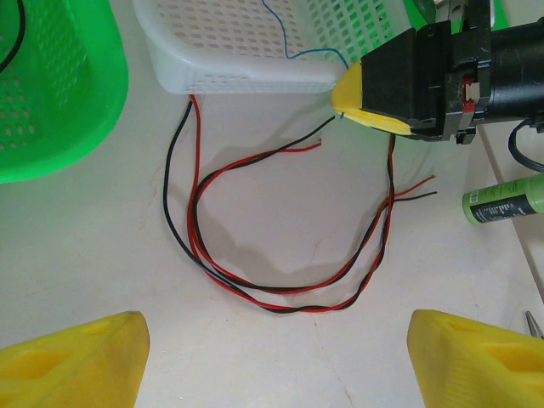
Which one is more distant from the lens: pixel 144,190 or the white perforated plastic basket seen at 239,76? Pixel 144,190 lies farther out.
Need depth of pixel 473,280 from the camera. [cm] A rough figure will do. 46 cm or so.
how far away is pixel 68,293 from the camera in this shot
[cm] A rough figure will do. 22 cm from the camera.
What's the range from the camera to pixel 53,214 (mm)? 230 mm.
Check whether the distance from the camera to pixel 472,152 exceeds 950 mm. no
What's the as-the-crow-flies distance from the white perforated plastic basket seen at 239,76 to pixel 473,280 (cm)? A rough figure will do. About 43 cm apart.
